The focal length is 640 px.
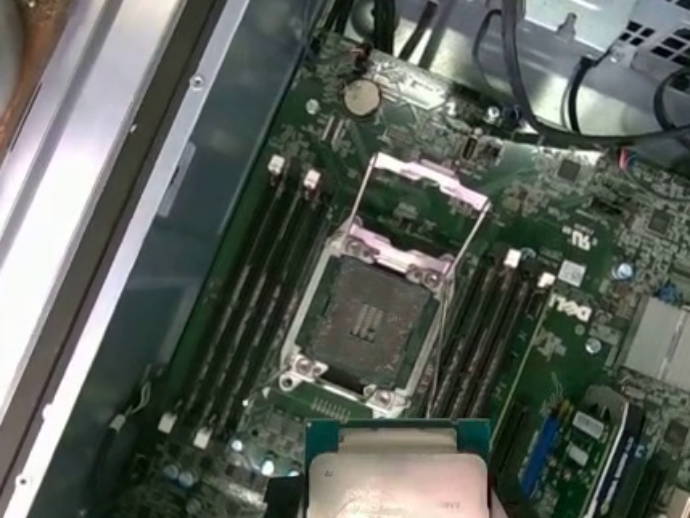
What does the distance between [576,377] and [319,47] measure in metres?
0.232

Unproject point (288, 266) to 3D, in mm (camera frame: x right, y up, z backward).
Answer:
(-31, -4, -352)

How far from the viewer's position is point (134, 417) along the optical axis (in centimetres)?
33.2

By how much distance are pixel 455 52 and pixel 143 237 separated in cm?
24.0

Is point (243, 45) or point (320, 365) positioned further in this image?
point (320, 365)

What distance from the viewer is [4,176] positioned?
37.9 cm

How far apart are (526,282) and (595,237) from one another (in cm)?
4.9

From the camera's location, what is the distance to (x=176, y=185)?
24.8cm

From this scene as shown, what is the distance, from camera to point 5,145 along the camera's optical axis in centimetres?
37.5

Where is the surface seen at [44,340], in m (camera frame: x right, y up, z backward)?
(-0.095, -0.026, -0.202)

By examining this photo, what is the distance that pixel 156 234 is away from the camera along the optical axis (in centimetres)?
24.9

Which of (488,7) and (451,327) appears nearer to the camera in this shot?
(451,327)

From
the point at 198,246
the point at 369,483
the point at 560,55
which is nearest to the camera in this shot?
the point at 369,483

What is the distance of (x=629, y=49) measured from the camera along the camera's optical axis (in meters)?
0.366

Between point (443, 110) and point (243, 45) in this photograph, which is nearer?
point (243, 45)

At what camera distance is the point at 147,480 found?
35.0 centimetres

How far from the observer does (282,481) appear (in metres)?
0.148

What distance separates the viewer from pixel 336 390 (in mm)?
346

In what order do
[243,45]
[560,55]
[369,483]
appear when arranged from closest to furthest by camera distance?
[369,483] → [243,45] → [560,55]

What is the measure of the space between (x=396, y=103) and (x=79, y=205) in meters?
0.195

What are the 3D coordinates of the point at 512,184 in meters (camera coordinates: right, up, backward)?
(0.094, 0.042, -0.355)

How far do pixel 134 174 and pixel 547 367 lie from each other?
9.71 inches

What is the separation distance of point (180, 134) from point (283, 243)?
15.1 centimetres
